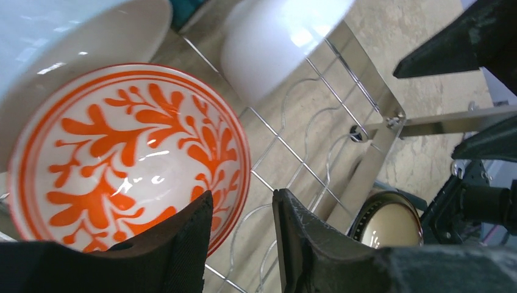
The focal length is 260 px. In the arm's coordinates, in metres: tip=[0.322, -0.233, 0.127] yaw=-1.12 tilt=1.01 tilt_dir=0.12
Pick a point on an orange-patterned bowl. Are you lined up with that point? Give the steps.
Orange-patterned bowl: pixel (131, 140)
Going straight down, the gripper lands at: (245, 192)
Offset right in the image ≈ -0.060 m
Offset up in the image ≈ 0.032 m
Image right, in the arm's axes = (cos(yaw), sin(yaw)) = (cos(-1.12), sin(-1.12)) = (0.436, -0.900)
Image up, in the arm's axes = (-sin(yaw), cos(yaw)) = (0.900, 0.436)
Move = offset right × image right + offset up × image up = -0.060 × (0.436, -0.900) + 0.032 × (0.900, 0.436) = (0.003, 0.068) m
Goal = tip + move = (0.322, -0.233) + (0.003, 0.068) = (0.325, -0.165) m
Distance to move = √(0.003² + 0.068²) = 0.068 m
Lined up (within 0.02 m)? 0.068 ≥ 0.02, so no
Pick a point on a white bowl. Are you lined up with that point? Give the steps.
White bowl: pixel (277, 30)
Going straight down, the gripper lands at: (245, 192)
Offset right in the image ≈ 0.011 m
Offset up in the image ≈ 0.095 m
Image right, in the arm's axes = (cos(yaw), sin(yaw)) = (cos(-1.12), sin(-1.12)) = (0.436, -0.900)
Image up, in the arm's axes = (-sin(yaw), cos(yaw)) = (0.900, 0.436)
Move = offset right × image right + offset up × image up = 0.011 × (0.436, -0.900) + 0.095 × (0.900, 0.436) = (0.090, 0.032) m
Goal = tip + move = (0.322, -0.233) + (0.090, 0.032) = (0.412, -0.201) m
Distance to move = √(0.090² + 0.032²) = 0.096 m
Lined up (within 0.02 m)? 0.096 ≥ 0.02, so no
